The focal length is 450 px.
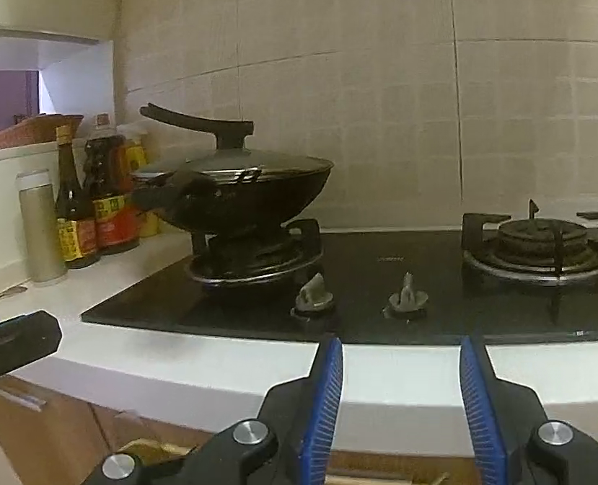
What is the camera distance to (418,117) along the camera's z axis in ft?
2.67

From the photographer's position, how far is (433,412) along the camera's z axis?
0.29 metres

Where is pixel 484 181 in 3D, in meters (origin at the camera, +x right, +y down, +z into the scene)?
(0.353, -0.119, 0.797)

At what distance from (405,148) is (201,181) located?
481 mm

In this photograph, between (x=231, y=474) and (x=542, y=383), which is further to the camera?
(x=542, y=383)

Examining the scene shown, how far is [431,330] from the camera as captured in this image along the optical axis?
0.39 meters

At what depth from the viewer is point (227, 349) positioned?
0.42m

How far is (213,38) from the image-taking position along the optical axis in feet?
3.04

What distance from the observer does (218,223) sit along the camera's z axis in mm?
584

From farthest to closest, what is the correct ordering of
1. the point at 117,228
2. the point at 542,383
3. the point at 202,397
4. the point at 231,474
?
the point at 117,228 → the point at 202,397 → the point at 542,383 → the point at 231,474

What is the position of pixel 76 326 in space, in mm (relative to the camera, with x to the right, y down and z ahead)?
(-296, 105, 523)

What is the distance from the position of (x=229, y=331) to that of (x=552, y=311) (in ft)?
1.09

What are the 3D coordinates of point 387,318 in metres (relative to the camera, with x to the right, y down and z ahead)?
(0.087, 0.076, 0.432)

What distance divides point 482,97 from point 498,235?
1.140 ft

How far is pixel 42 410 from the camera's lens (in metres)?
0.52

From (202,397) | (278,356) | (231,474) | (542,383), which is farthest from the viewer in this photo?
(278,356)

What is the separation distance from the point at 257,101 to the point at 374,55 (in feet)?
0.87

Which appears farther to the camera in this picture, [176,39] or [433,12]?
[176,39]

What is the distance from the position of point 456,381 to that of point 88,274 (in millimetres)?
697

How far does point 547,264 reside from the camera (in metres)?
0.47

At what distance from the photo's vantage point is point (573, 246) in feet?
1.57

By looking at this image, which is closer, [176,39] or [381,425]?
[381,425]

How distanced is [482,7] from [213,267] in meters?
0.67
